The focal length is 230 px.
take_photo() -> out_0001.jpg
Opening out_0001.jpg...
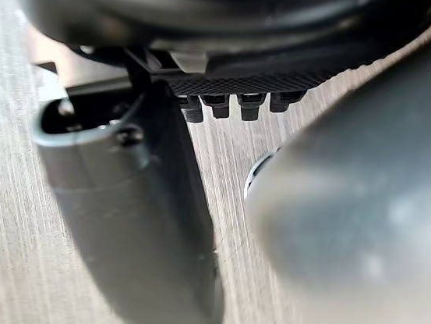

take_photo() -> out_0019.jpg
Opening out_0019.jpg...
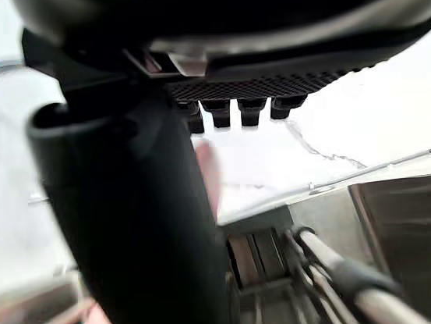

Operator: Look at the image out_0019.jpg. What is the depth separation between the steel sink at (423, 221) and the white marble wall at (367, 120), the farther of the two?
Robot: Around 0.265m.
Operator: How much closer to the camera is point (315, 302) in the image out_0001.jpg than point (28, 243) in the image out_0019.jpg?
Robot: 0.405m.
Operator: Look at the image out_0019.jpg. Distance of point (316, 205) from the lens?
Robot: Around 0.220m.
